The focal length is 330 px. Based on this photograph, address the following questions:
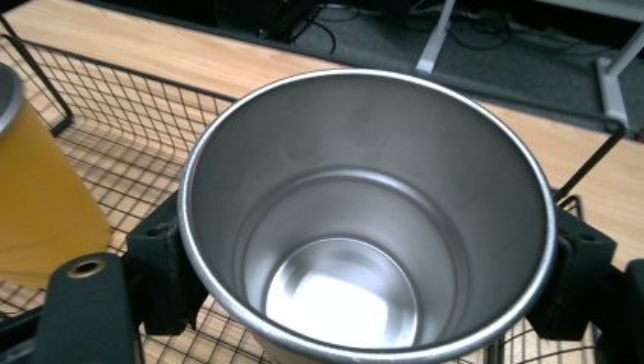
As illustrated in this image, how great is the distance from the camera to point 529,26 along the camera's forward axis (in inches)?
64.33

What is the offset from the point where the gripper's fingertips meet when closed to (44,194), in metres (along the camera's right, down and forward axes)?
(-0.140, 0.000, 0.043)

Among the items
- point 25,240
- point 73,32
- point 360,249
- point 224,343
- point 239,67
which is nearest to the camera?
point 360,249

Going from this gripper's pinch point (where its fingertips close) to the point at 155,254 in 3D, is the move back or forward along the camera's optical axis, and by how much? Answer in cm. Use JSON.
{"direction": "back", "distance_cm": 4.7}

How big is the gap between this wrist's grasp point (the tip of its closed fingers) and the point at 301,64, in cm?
27.0

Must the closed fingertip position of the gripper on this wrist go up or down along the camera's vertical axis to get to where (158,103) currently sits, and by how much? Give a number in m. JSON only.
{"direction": "up", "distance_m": 0.079}

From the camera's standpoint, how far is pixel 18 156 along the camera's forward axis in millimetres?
138

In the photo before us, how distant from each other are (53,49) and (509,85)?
59.42 inches

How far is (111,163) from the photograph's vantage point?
0.856ft

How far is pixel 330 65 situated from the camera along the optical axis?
348 mm

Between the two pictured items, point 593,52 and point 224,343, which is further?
point 593,52

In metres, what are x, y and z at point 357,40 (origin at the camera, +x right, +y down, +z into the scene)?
(0.168, -0.659, 1.532)

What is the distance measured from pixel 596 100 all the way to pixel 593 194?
1414 mm

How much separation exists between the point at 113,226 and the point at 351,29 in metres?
1.591

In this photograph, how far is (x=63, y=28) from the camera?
37.5cm

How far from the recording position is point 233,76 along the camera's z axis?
1.088 ft

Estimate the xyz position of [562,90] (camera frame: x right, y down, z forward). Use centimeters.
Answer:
(98.8, -37.6, 134.2)

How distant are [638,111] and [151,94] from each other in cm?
172.0

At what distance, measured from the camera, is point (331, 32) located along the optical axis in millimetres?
1567

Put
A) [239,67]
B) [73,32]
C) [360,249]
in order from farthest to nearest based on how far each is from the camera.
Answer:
[73,32]
[239,67]
[360,249]

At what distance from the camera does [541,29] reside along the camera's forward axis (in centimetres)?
162.6

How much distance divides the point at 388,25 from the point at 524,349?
1693 mm

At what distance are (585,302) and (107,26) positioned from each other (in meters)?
0.481

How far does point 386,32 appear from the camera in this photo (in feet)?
5.184

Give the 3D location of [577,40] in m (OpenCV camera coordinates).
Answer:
(1.229, -0.680, 1.570)

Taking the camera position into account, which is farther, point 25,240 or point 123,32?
point 123,32
